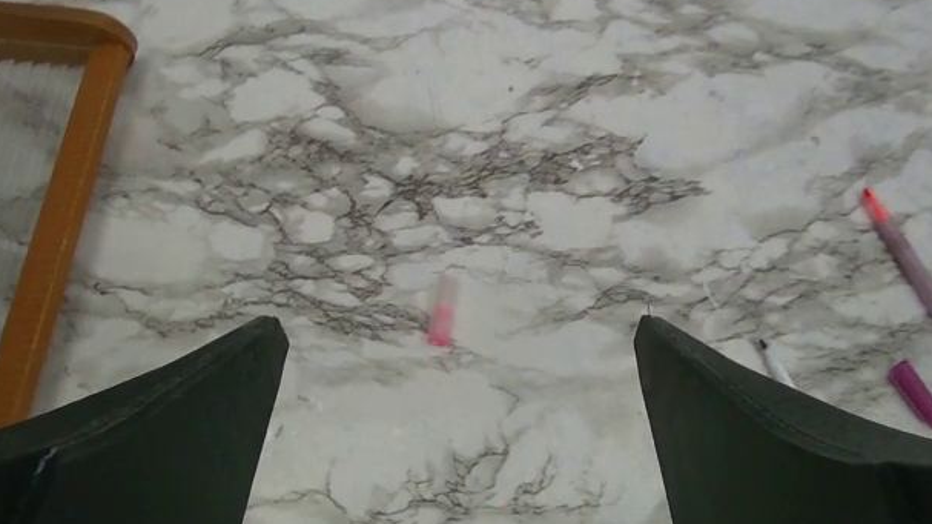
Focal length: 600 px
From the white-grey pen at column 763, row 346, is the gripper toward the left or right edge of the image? left
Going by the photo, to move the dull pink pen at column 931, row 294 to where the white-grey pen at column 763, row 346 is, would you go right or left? left
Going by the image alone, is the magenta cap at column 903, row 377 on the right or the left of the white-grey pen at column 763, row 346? right
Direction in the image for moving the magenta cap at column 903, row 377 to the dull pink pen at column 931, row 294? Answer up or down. up
